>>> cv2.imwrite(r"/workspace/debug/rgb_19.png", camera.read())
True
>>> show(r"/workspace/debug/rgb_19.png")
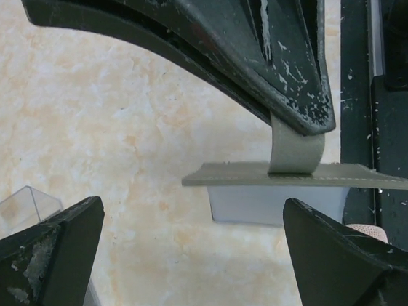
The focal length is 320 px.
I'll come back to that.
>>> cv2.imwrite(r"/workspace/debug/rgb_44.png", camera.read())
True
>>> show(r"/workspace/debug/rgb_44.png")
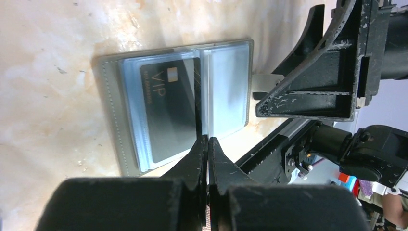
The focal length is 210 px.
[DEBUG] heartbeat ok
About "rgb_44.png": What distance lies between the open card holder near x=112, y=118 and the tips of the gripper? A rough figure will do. approximately 0.07 m
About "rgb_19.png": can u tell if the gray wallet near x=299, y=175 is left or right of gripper right
